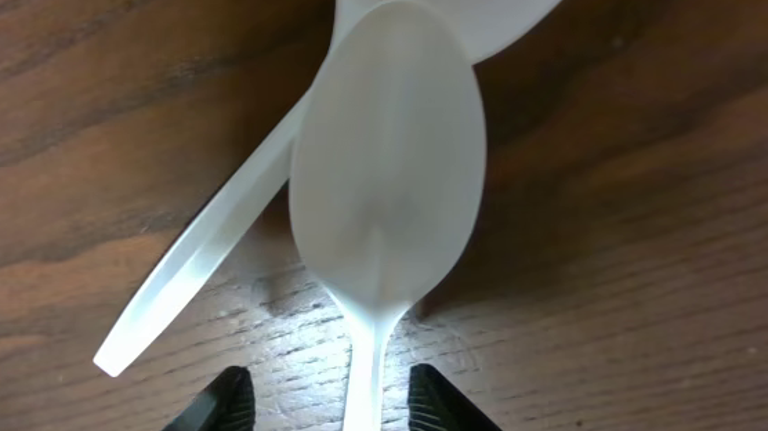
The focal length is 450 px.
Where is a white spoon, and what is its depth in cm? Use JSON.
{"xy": [390, 151], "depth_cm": 8.6}
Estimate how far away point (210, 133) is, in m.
0.099
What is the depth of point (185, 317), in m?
0.117
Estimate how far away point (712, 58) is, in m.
0.084
